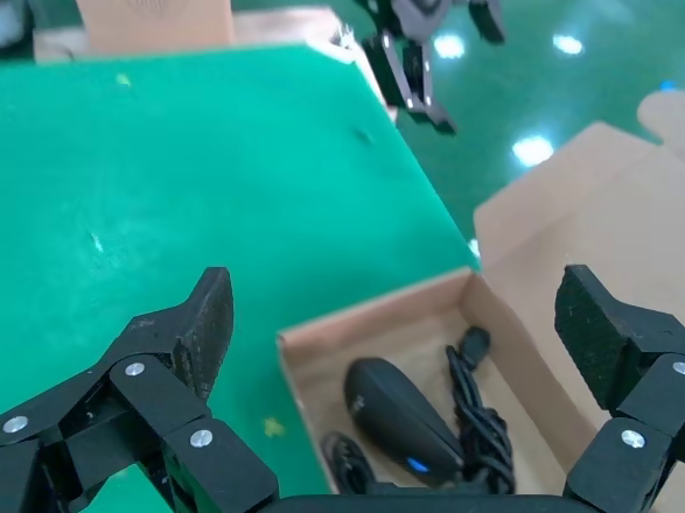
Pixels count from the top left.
Question: The black mouse — how long is it in mm? A rough figure will do. Reply in plain English.
Answer: End to end, the black mouse spans about 104 mm.

Question: Looking at the black mouse, how wide is it in mm? A rough figure will do. Reply in plain English.
Answer: The real width of the black mouse is roughly 50 mm.

